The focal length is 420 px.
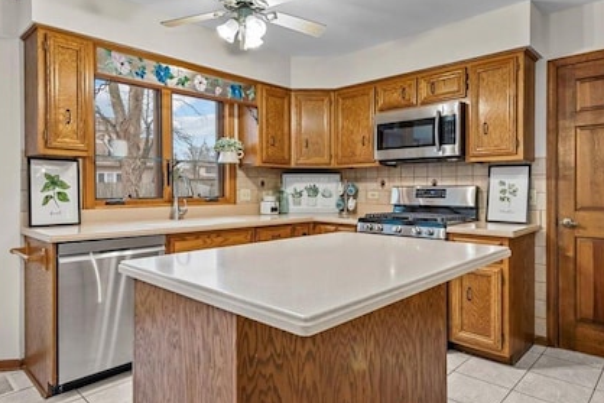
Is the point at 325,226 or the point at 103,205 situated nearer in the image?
the point at 103,205

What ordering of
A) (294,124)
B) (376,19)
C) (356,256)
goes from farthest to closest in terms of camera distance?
1. (294,124)
2. (376,19)
3. (356,256)

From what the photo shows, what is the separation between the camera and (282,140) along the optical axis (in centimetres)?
422

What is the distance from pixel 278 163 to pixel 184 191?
979 millimetres

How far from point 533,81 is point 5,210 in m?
3.91

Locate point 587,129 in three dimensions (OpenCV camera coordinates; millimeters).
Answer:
(2072, -526, 3010)

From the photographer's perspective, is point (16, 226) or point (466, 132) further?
point (466, 132)

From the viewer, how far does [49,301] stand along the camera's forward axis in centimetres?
240

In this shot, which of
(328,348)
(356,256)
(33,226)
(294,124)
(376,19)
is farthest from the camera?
(294,124)

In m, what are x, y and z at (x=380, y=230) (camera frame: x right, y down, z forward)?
(0.64, 0.23, 3.38)

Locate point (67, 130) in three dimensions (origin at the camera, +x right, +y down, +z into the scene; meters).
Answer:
(-1.53, -0.46, 2.72)

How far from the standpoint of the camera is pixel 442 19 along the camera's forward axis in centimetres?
329

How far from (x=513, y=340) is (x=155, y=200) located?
2903 mm

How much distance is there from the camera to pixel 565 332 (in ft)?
10.2

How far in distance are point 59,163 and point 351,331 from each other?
241 cm

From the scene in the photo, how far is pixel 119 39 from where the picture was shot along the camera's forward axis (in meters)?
2.96

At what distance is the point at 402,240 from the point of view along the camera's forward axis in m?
2.10

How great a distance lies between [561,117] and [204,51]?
2886 millimetres

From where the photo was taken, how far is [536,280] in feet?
10.5

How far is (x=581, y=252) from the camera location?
3.05m

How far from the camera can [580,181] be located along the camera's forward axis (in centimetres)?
305

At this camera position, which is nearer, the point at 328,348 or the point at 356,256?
the point at 328,348

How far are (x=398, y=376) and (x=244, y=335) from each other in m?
0.84
